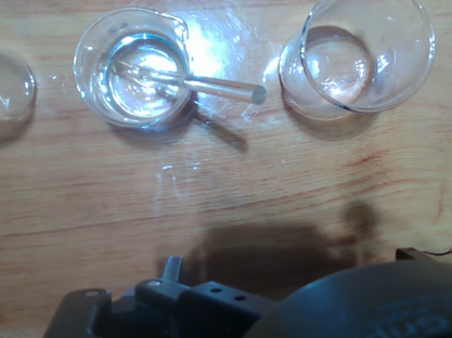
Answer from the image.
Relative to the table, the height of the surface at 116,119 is two centimetres.
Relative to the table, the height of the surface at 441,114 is zero centimetres.
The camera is forty-three centimetres above the table.
